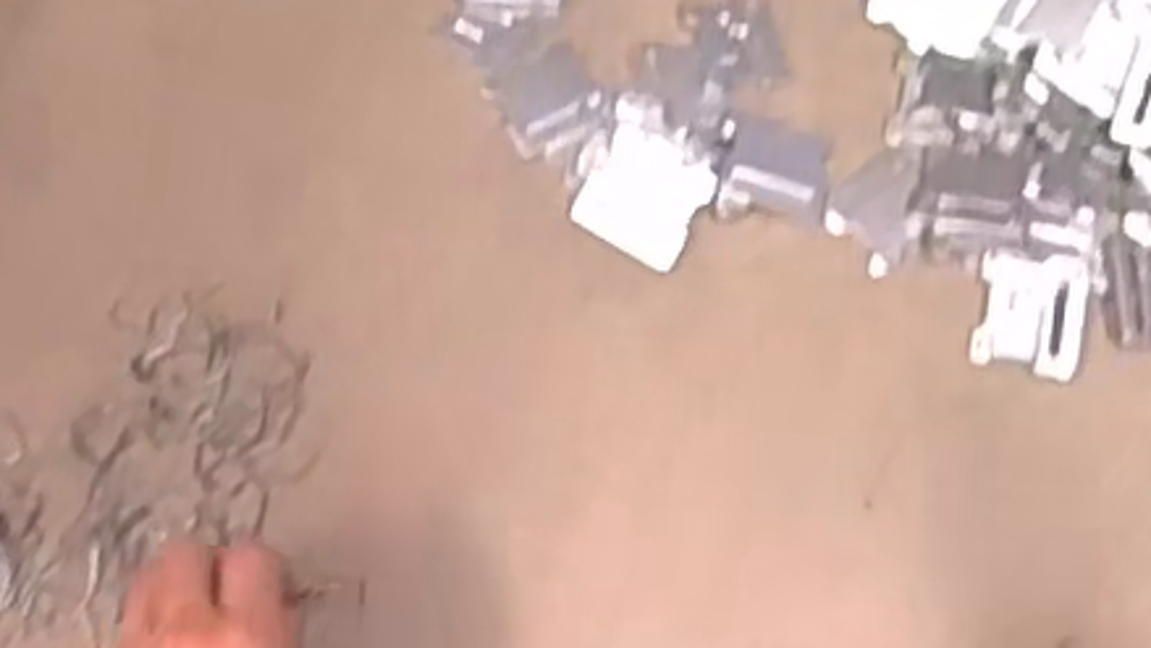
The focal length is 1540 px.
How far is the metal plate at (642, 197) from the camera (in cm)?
68.0
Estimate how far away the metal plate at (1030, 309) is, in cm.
66.5
